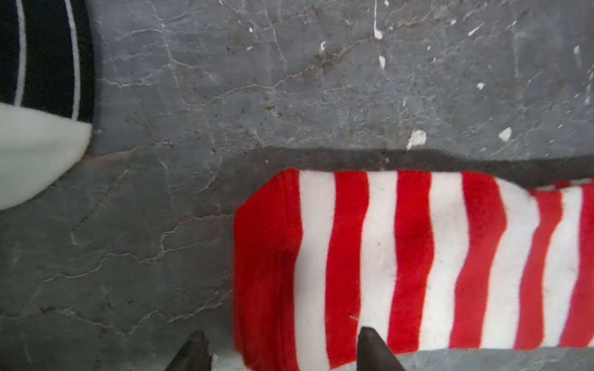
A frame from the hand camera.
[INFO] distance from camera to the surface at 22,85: 10 centimetres.
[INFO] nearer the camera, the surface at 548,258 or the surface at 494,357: The surface at 548,258.
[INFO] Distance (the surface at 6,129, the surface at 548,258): 22 centimetres.
